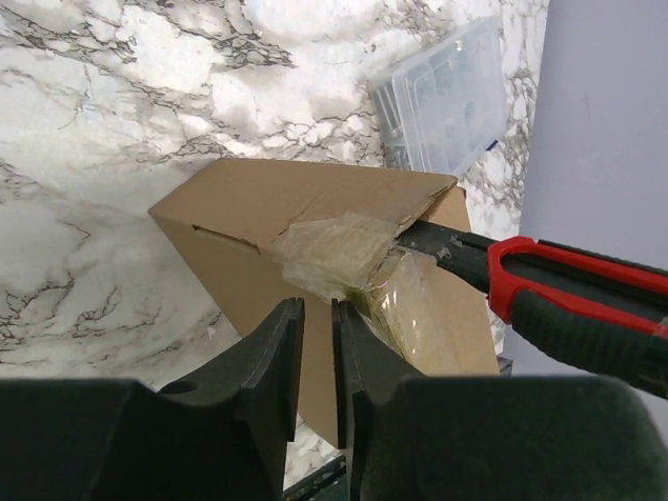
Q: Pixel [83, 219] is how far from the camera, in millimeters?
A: roughly 229 millimeters
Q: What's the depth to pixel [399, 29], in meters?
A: roughly 0.409 meters
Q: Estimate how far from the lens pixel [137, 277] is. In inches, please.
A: roughly 10.1 inches
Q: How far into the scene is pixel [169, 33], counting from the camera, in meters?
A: roughly 0.249 meters
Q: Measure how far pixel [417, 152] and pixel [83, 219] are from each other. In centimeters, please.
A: roughly 28.7 centimeters
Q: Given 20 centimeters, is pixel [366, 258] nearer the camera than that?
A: yep
